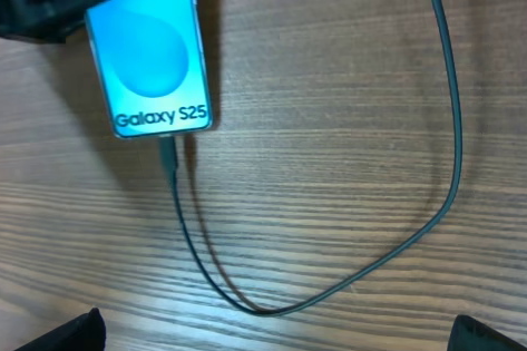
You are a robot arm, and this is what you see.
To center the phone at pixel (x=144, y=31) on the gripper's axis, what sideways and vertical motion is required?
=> Left 3.4in; up 2.9in
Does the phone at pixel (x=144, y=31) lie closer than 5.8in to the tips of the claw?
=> No
